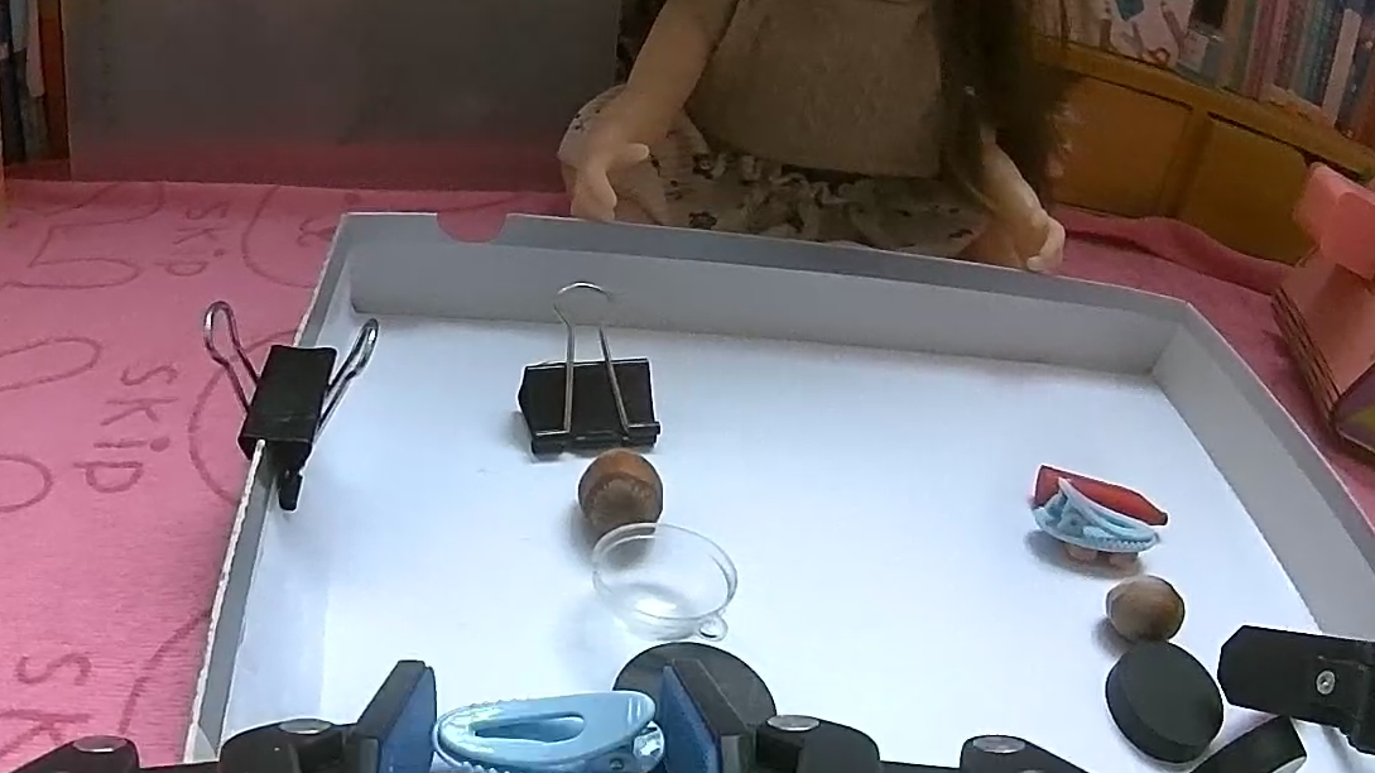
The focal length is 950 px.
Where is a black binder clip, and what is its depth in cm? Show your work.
Location: (597, 409)
Edge pixels: (522, 381), (644, 360)
Size in pixels = sqrt((644 - 522)^2 + (381 - 360)^2) = 124 px
Real size ≈ 3.3 cm
Depth = focal length * real size / size in pixels = 950 * 3.3 / 124 = 25.3 cm
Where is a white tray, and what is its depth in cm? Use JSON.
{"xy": [864, 416], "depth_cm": 26.9}
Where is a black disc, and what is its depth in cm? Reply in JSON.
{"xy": [1166, 706], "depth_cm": 18.2}
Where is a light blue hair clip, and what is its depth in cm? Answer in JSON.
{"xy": [583, 740], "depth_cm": 15.1}
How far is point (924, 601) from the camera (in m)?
0.215
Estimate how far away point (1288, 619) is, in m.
0.219
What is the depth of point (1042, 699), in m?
0.194
